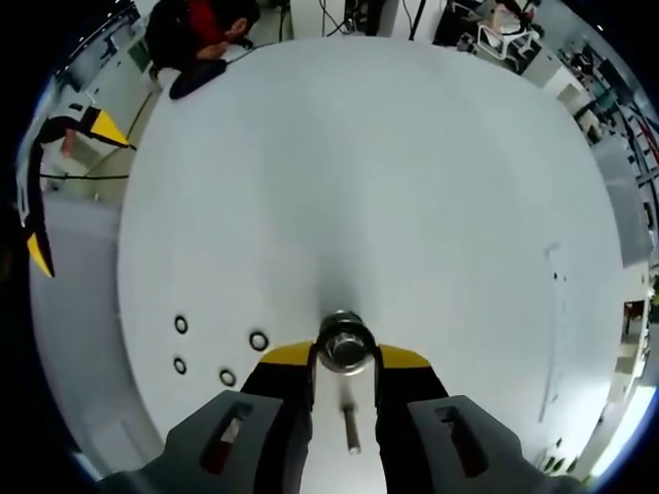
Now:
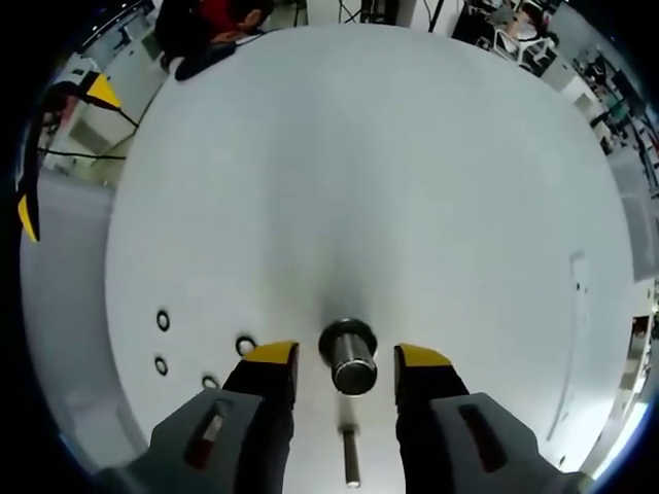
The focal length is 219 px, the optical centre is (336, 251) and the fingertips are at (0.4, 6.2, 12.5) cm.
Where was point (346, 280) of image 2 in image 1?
[338, 280]
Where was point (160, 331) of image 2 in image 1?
[178, 334]
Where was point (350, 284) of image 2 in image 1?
[342, 283]
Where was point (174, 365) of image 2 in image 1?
[192, 364]
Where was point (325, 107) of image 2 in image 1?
[311, 123]
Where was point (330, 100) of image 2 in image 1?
[315, 116]
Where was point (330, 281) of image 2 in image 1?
[325, 282]
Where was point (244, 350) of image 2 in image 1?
[257, 343]
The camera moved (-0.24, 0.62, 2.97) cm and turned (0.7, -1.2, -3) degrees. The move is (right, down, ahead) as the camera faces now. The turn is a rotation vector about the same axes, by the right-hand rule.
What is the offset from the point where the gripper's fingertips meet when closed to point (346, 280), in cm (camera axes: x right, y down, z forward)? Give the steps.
In image 1: (338, 280)
Lens distortion: small
Without the rotation = (338, 280) rotated by (-0.7, 1.2, 3) degrees = (341, 283)
Parallax in x = 341 − 346 = -5 px, too small to triangulate
Depth ≈ 14.7 cm
Right of the camera = (x − centre x) × depth / focal length = (346 − 336) × 14.7 / 219 = 0.7 cm
Down from the camera = (y − centre y) × depth / focal length = (280 − 251) × 14.7 / 219 = 1.9 cm
Offset = (right, down, depth) − fingertips = (0.7, 1.9, 14.7) − (0.4, 6.2, 12.5) = (0.3, -4.3, 2.2) cm
Between the fingers? no
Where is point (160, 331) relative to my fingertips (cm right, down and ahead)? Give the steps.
In image 1: (178, 334)
Lens distortion: too large to triangulate
Depth ≈ 13.8 cm
Right of the camera ≈ -15.8 cm
Down from the camera ≈ 7.2 cm
Offset = (right, down, depth) − fingertips = (-15.8, 7.2, 13.8) − (0.4, 6.2, 12.5) = (-16.2, 1.0, 1.3) cm
Between the fingers? no
